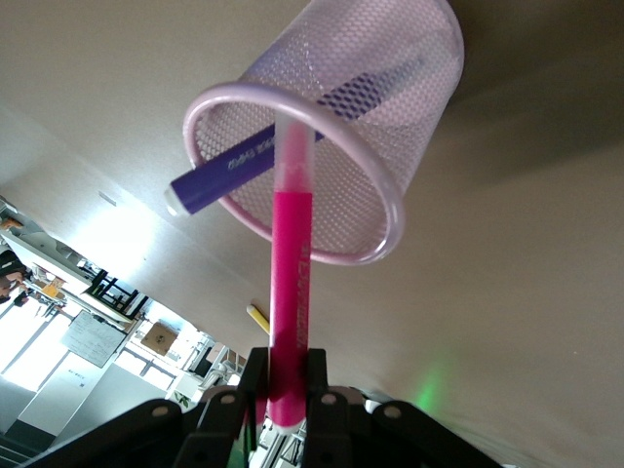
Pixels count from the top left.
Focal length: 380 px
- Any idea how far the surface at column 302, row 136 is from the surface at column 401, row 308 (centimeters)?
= 31.6
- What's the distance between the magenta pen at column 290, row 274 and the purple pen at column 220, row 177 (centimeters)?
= 4.6
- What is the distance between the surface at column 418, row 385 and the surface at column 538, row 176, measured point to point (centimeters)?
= 49.8
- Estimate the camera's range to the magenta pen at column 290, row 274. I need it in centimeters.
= 13.5
